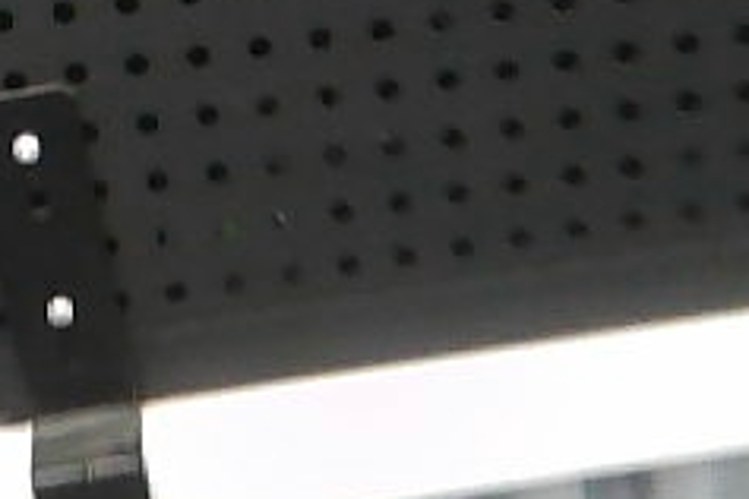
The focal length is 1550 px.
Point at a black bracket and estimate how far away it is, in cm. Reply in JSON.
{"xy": [23, 137], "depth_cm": 41.8}
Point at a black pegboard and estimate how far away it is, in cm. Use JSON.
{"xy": [507, 17], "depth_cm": 42.0}
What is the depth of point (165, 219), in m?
0.426
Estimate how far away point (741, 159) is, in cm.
43.8
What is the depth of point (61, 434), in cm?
41.9
